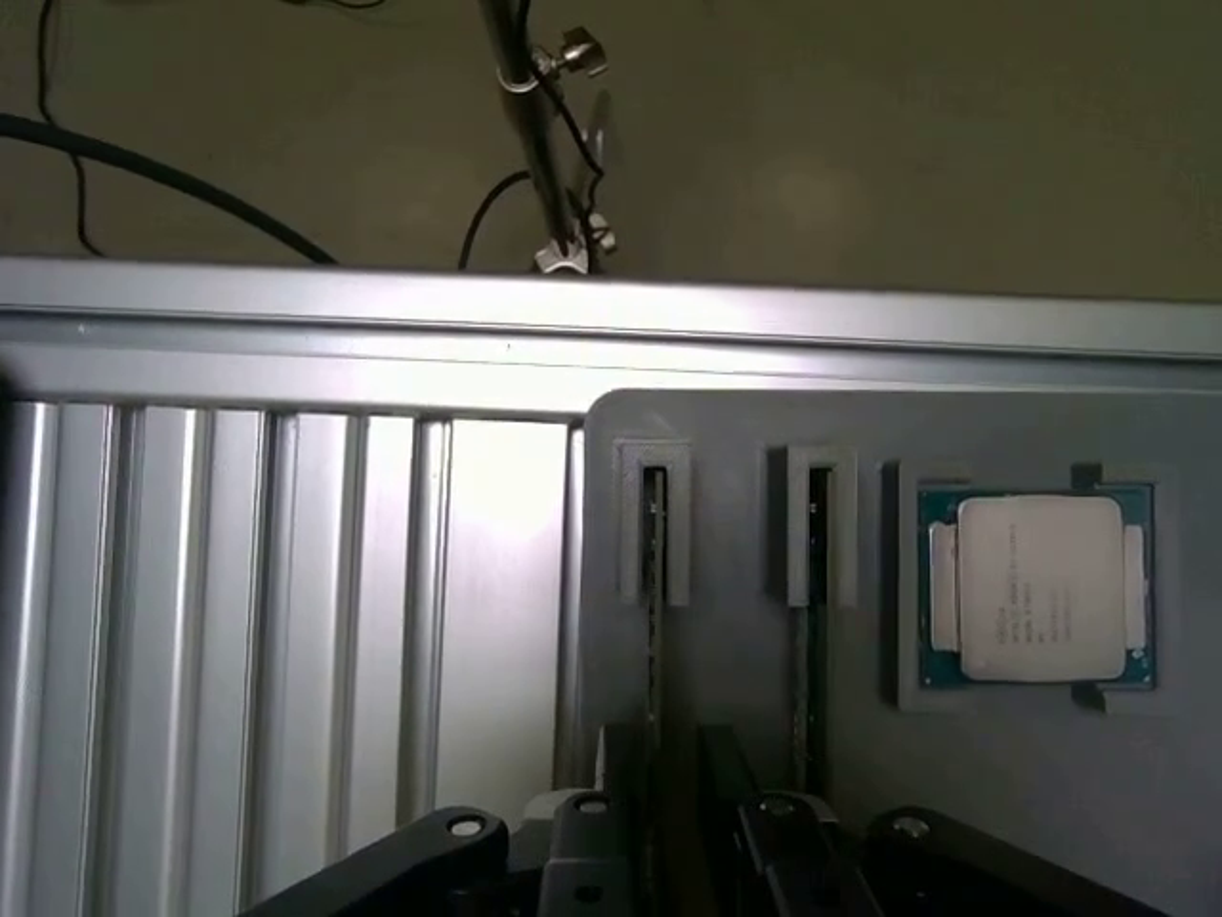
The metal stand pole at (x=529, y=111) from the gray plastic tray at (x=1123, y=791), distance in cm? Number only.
37.9
